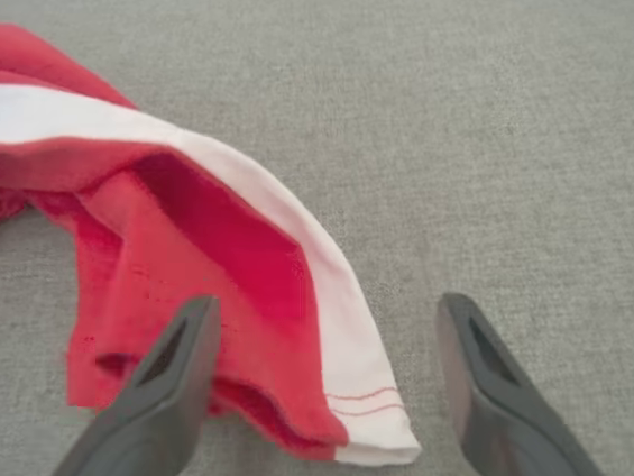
camera-to-surface at 62,165 distance (mm)	141
estimated depth of the surface at 297,460 (mm)	131
the surface at 286,161 depth from viewpoint (mm)	192
farther from viewpoint the surface at 182,88 vs the surface at 571,195	surface at 182,88
the surface at 62,165 to the surface at 157,240 dist (mm)	34
the surface at 157,240 observed depth (mm)	132
the surface at 14,417 depth estimate (mm)	148
